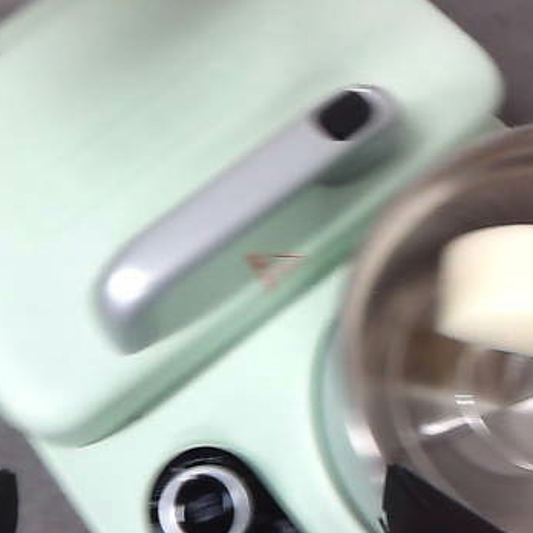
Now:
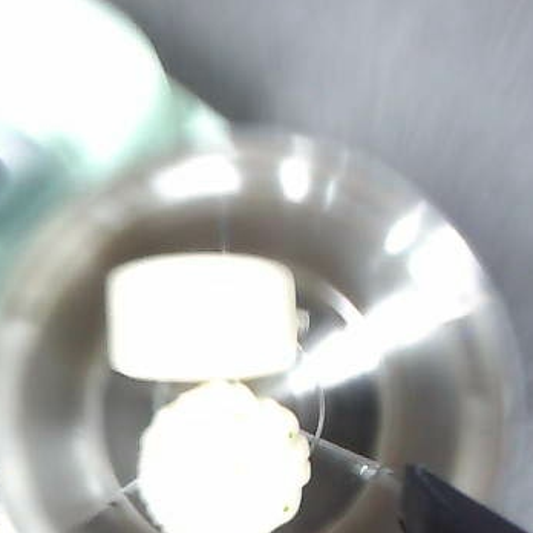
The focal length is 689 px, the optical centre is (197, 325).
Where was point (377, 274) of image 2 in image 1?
out of view
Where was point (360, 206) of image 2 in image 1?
out of view
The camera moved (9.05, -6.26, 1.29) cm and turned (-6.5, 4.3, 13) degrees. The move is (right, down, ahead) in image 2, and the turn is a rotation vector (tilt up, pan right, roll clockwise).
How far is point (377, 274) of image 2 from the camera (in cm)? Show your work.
Match in image 1: out of view, so can't triangulate
Estimated depth ≈ 21.2 cm
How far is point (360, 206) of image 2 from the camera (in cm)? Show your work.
Match in image 1: out of view, so can't triangulate
Estimated depth ≈ 20.0 cm
